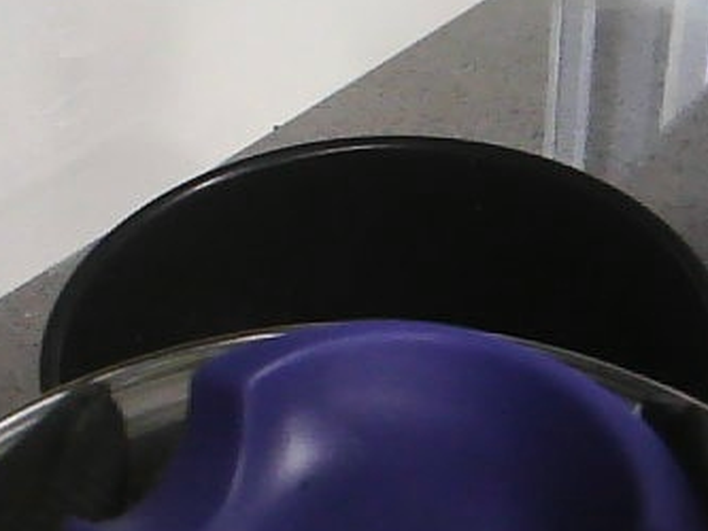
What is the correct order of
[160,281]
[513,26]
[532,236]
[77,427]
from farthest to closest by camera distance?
[513,26] → [532,236] → [160,281] → [77,427]

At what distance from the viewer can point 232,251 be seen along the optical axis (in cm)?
35.7

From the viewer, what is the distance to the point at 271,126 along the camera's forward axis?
62.0cm

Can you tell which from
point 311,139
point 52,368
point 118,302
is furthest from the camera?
point 311,139

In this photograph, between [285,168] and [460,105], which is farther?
[460,105]

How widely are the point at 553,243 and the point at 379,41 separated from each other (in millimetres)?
360

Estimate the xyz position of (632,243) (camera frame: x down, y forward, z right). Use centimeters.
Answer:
(-0.7, 32.5, 8.7)

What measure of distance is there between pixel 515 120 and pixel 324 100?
0.392ft

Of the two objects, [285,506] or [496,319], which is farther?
[496,319]

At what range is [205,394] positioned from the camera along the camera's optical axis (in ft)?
0.328

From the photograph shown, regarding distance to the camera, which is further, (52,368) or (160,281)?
(160,281)

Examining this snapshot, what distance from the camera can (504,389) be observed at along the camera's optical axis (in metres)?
0.101

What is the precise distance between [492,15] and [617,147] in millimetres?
194

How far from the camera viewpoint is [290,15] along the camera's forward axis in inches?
23.52

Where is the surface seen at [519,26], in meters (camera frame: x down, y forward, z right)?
(-0.169, 0.725, 0.117)

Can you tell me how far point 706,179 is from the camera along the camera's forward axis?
0.563m

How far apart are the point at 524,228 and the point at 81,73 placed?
0.793 feet

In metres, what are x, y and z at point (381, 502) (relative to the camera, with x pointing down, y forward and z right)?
(0.021, 0.096, 0.003)

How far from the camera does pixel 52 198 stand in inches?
20.03

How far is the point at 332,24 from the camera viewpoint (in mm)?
634

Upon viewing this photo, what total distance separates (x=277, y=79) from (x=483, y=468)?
0.531 meters

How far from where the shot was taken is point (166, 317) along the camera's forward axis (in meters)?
0.337

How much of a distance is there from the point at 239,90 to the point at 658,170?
0.238 meters
